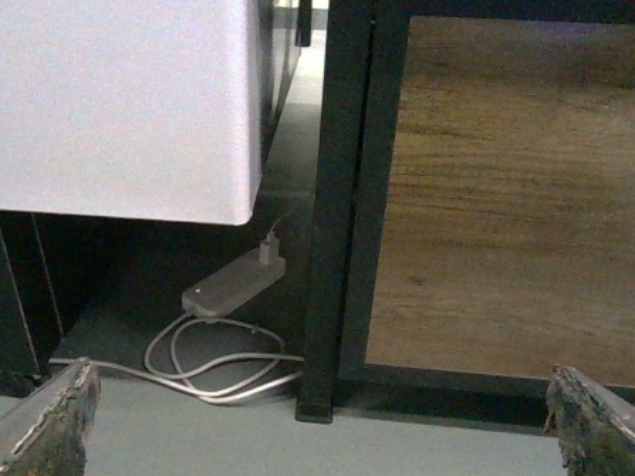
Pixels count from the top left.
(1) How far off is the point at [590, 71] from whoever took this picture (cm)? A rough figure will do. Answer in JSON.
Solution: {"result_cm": 52}
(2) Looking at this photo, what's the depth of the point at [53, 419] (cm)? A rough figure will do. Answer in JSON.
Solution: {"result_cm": 8}
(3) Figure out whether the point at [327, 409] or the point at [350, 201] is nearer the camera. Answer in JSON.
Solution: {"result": "point at [350, 201]"}
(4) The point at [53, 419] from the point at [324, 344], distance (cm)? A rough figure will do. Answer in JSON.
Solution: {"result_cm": 64}
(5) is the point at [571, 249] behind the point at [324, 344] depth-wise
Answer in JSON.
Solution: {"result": false}
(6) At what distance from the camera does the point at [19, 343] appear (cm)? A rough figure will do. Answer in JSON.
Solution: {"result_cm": 74}
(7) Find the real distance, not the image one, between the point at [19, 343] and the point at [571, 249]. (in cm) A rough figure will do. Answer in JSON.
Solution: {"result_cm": 70}
